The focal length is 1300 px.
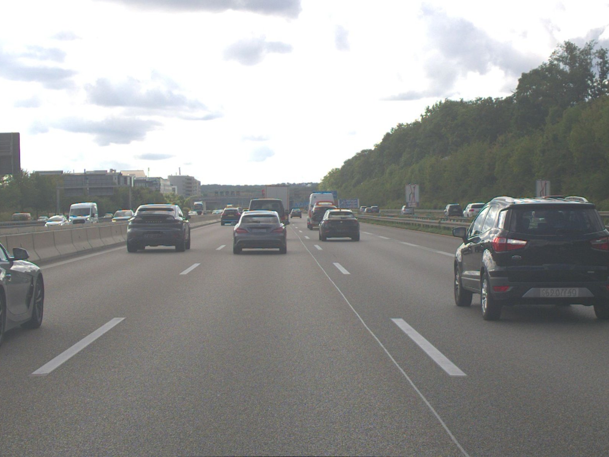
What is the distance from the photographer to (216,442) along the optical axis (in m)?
8.41

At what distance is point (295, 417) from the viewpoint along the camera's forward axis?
31.0 ft

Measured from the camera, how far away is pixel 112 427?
29.5ft

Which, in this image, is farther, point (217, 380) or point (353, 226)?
point (353, 226)

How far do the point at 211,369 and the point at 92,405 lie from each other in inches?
92.5

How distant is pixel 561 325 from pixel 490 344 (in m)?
2.07

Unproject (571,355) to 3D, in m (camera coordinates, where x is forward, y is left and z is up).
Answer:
(13.39, -2.73, -1.29)

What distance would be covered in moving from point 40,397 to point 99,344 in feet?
13.1

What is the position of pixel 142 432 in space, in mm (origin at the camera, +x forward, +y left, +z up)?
(8895, 1107, -1379)

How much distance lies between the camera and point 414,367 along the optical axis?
40.1 feet

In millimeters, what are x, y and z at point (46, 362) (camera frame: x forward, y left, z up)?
(12767, 2533, -1306)

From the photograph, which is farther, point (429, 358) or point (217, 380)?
point (429, 358)

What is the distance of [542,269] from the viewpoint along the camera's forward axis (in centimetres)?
1566

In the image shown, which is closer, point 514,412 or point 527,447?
point 527,447

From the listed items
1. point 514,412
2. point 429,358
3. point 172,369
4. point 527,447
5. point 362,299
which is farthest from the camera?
point 362,299

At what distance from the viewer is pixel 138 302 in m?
20.7

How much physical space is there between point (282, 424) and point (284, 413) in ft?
1.62

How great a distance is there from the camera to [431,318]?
17.6 metres

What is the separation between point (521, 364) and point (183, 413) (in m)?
4.34

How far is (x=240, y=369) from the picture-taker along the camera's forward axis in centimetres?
1218

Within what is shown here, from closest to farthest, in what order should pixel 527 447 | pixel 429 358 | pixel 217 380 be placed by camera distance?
pixel 527 447 < pixel 217 380 < pixel 429 358

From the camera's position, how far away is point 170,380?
11.6 meters

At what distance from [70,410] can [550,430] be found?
140 inches
